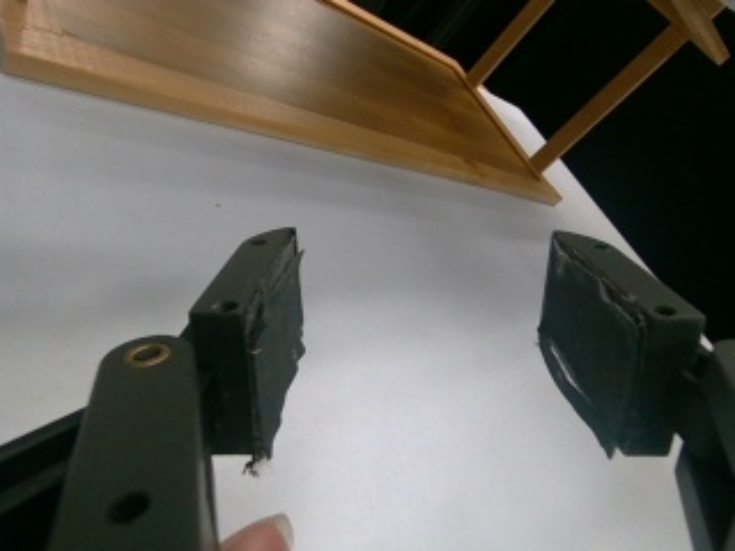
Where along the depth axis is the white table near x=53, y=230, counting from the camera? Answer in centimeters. Somewhere near 15.9 cm.
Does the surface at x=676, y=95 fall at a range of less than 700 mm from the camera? no
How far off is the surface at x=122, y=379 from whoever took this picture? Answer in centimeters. The camera is 6.8 cm from the surface at x=122, y=379.
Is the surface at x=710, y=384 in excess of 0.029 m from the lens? yes
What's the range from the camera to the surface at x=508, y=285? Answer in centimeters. It's roughly 33.1 cm from the lens.
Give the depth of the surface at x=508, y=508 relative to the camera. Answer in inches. Somewhere near 8.0 in.
